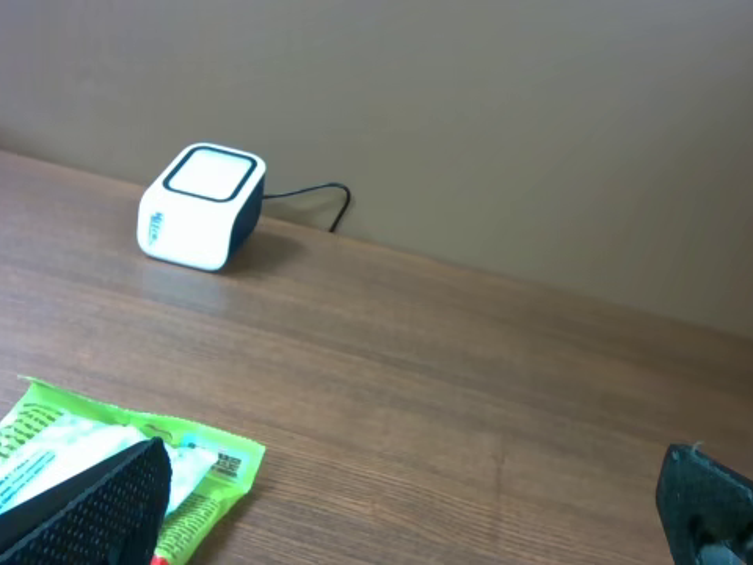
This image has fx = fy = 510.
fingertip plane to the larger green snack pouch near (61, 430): 0.12 m
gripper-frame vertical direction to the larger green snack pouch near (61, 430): down
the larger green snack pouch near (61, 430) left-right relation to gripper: left
